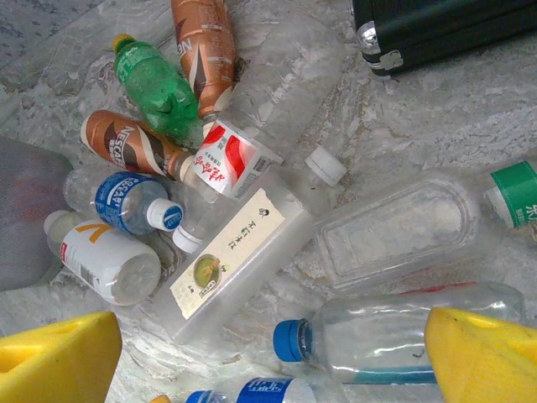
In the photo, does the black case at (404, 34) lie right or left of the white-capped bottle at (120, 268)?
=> Right
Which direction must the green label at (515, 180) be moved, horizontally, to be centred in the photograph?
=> Left
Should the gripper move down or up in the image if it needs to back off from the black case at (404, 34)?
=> Down
